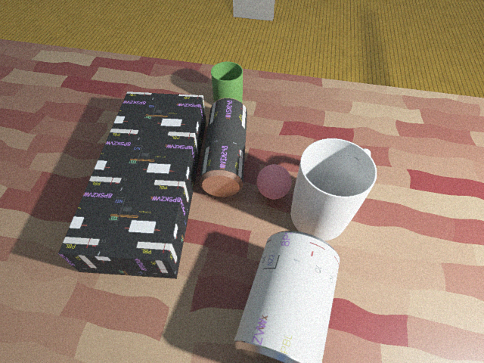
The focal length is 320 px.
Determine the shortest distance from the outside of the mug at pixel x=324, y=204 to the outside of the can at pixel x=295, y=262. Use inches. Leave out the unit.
1.2
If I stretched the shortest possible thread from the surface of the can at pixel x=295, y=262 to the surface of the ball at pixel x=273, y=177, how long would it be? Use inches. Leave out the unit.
2.5
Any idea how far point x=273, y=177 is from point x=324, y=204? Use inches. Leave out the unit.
3.3
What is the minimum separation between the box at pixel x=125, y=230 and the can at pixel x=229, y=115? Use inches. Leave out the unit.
0.3
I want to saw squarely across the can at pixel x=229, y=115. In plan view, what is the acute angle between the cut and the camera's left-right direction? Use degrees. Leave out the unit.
2
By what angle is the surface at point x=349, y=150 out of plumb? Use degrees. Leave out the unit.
0
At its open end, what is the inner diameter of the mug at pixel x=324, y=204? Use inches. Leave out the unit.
2.8
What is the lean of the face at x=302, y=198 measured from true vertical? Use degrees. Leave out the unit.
1
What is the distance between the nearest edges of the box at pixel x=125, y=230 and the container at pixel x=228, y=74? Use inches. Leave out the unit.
1.4
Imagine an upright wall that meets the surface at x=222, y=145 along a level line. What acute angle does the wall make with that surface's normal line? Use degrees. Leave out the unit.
1
